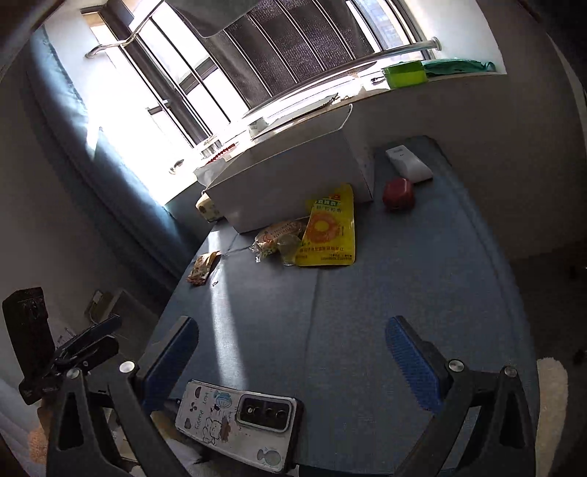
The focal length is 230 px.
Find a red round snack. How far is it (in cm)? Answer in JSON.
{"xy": [398, 192], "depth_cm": 26.5}
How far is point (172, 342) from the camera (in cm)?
7.9
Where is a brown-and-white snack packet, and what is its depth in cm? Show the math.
Location: (201, 268)
Opposite edges: (192, 285), (212, 251)
Size in pixels = sqrt((212 - 192)^2 + (285 - 251)^2) = 39 px
Real size ≈ 7.8 cm
Depth = focal length * real size / size in pixels = 230 * 7.8 / 39 = 46.0 cm
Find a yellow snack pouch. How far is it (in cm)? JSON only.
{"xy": [326, 231], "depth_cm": 28.6}
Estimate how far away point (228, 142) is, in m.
1.085
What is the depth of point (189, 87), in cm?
82.5
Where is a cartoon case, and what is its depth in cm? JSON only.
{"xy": [234, 422], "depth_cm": 17.1}
